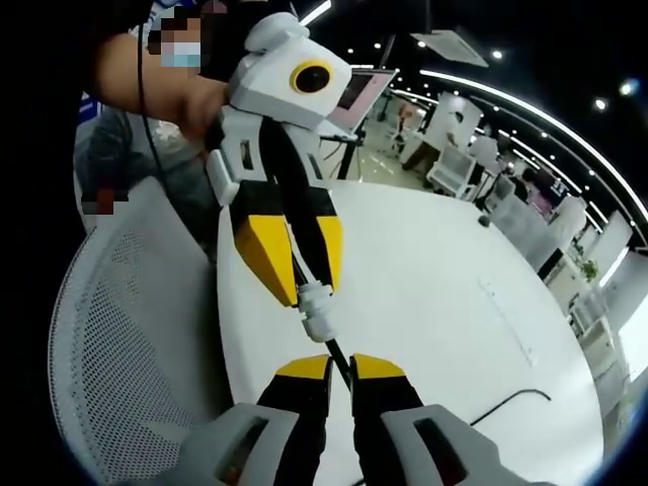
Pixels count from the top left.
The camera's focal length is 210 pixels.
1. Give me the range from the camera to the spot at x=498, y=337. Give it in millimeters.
341 mm
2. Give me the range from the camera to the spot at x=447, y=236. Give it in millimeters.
597 mm
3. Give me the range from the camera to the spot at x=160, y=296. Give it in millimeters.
179 mm
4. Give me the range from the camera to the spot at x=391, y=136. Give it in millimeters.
3897 mm
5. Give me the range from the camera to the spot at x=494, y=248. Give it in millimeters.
671 mm
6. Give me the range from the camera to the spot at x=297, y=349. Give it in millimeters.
249 mm
